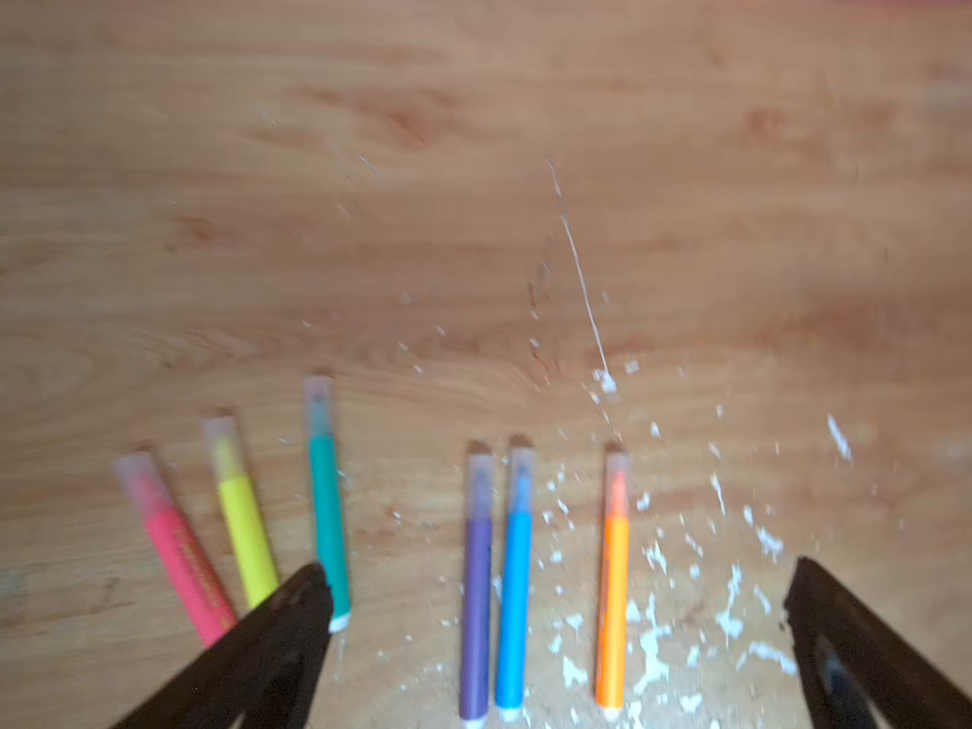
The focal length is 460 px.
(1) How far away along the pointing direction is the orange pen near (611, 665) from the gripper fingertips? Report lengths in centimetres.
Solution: about 9.3 cm
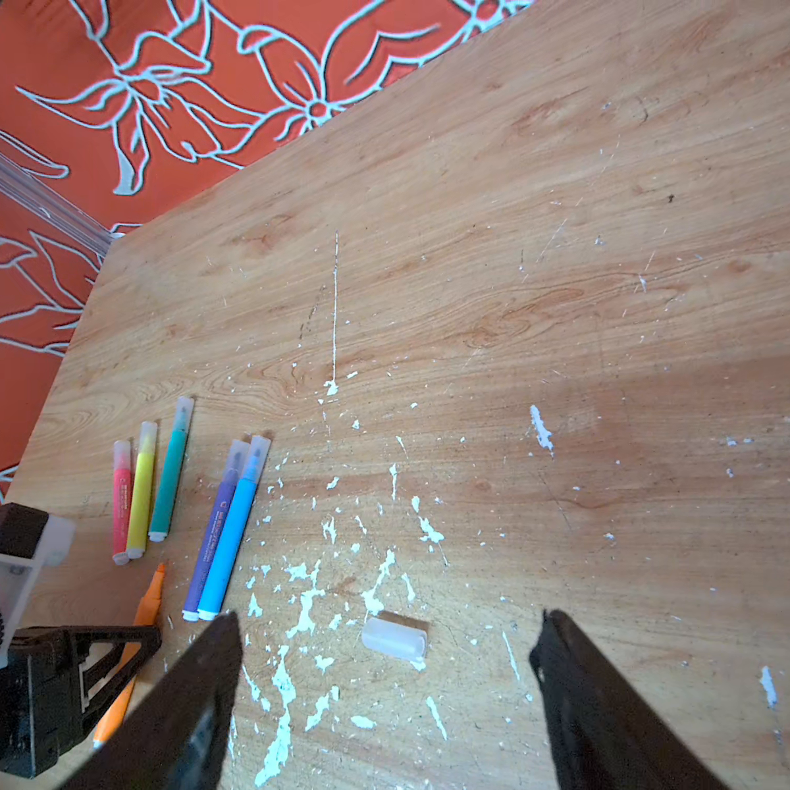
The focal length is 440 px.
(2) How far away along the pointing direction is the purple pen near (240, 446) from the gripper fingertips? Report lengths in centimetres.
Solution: about 26.5 cm
